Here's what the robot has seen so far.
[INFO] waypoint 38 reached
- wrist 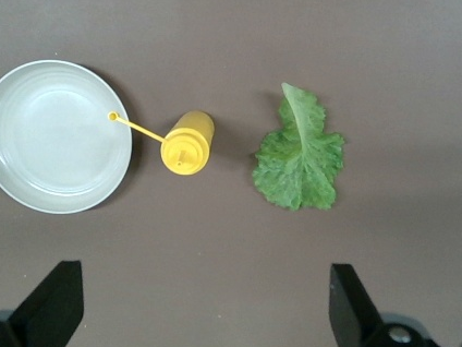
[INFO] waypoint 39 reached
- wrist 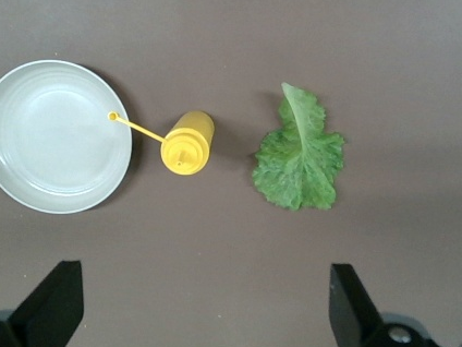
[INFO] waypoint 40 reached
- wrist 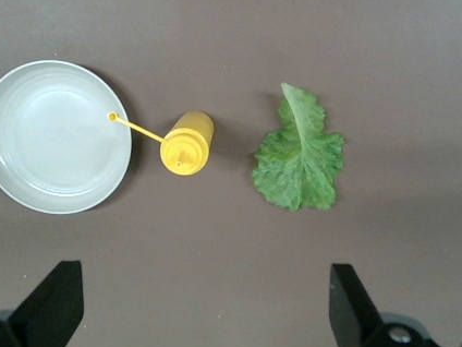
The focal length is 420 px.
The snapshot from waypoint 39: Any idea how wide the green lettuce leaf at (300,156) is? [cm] approx. 10.9cm
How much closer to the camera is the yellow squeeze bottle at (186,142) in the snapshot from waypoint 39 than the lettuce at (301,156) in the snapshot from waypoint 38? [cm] 12.9cm
